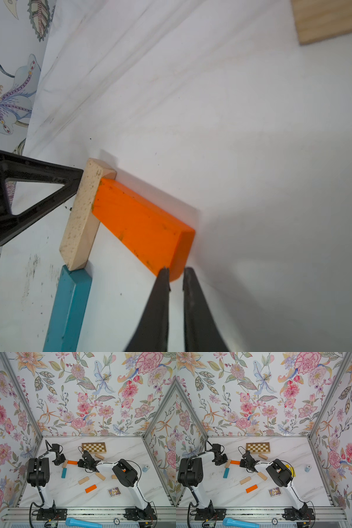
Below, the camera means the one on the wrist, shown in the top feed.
In which direction and by how much should the end effector translate sideways to align with the pale block located at column 84, row 213 in cm? Round it. Use signs: + is right. -7
What is the current distance between the fingertips and the orange block located at column 142, row 225 in cm? Round it. 3
Lateral offset, tool tip to the teal block located at column 70, row 311 in cm? Round it. Count right as positive. -8
Determine the axial distance between the fingertips and the pale block located at column 84, row 213. In cm, please. Round it. 7
How far forward of the tool tip is the teal block located at column 70, row 311, along the tool axis in cm? Round it. 3
